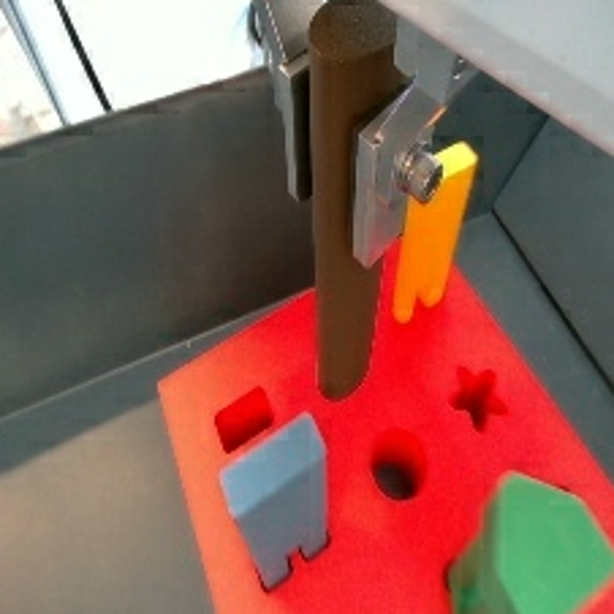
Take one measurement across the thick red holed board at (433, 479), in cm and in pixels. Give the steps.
Actual span ≈ 23.0 cm
Endpoints: (215, 612), (554, 406)
Span in the image = sqrt((554 - 215)^2 + (612 - 406)^2) = 397 px
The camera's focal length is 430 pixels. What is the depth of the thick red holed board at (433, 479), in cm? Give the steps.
Distance = focal length * actual span / span in the image = 430 * 23.0 / 397 = 24.9 cm
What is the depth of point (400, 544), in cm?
24.2
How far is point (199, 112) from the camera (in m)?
0.284
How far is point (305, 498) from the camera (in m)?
0.182
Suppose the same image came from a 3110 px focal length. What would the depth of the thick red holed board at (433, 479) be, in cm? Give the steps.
Distance = focal length * actual span / span in the image = 3110 * 23.0 / 397 = 180.2 cm
